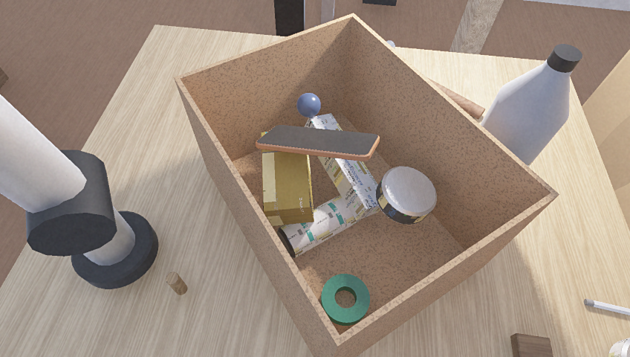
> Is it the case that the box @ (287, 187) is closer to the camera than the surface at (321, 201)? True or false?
True.
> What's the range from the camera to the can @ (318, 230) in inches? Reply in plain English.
The camera is separated from the can @ (318, 230) by 22.9 inches.
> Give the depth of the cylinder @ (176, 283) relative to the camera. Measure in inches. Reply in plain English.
The z-distance from the camera to the cylinder @ (176, 283) is 21.1 inches.
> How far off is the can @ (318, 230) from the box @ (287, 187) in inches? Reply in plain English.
The actual distance between the box @ (287, 187) and the can @ (318, 230) is close to 3.7 inches.
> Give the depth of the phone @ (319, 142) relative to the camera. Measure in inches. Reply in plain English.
Along the camera's viewing axis, the phone @ (319, 142) is 19.7 inches out.
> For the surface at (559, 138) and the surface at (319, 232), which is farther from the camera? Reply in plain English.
Between the surface at (319, 232) and the surface at (559, 138), the one that lies farther from the camera is the surface at (559, 138).
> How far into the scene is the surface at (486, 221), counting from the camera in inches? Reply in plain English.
The camera depth at the surface at (486, 221) is 21.4 inches.
